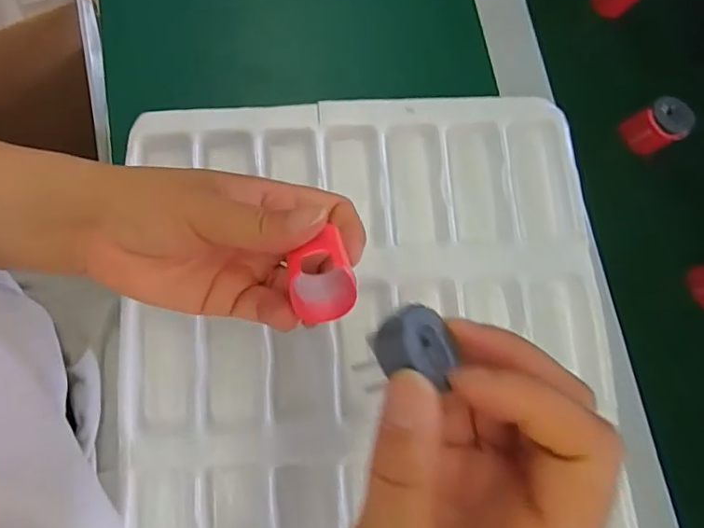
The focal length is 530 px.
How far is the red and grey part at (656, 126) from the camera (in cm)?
39.2
